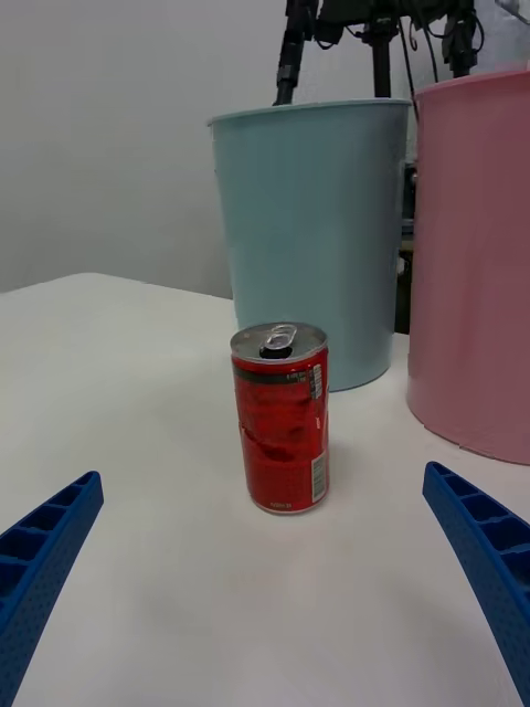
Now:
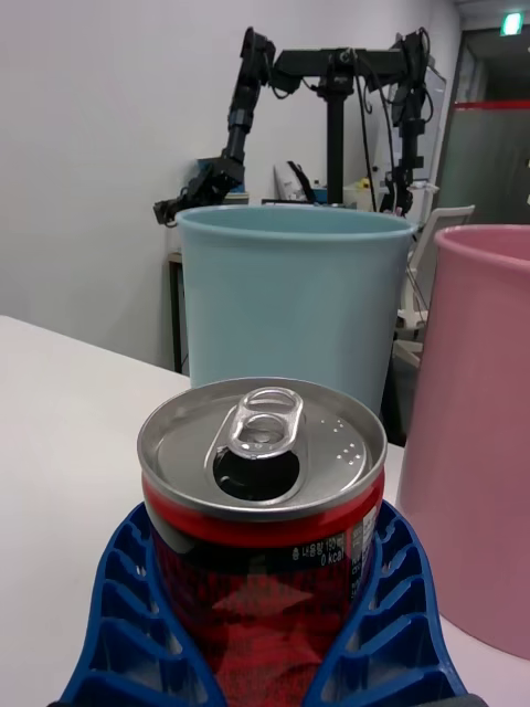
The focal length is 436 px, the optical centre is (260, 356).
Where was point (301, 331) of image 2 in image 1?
[310, 193]
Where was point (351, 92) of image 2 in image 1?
[396, 32]
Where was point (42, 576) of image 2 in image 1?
[119, 417]
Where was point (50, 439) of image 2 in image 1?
[127, 344]
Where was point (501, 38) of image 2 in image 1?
out of view
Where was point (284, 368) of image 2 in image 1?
[299, 229]
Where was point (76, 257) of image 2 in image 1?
[153, 237]
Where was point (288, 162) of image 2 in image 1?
hidden
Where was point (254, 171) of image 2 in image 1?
hidden
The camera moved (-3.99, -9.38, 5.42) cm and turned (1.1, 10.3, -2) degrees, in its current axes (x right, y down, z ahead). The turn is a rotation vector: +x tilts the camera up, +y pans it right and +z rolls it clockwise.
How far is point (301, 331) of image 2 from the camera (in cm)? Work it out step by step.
Match in image 1: (310, 193)
Lens distortion: small
Corrected for the turn = (310, 193) rotated by (-1.1, -10.3, 2) degrees = (237, 204)
Parallax in y = 204 − 331 = -127 px
Pixels from centre = 204 − 356 = -152 px
Depth = (focal length × move down − pixels from centre × move ahead) / parallax = (436 × (-9.38) − (-152) × 5.42) / (-127) = (-4089.68 − (-823.84)) / (-127) = -3265.84 / (-127) = 25.7 cm
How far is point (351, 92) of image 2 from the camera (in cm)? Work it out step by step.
Match in image 1: (396, 32)
Lens distortion: too large to triangulate
Depth ≈ 75.4 cm
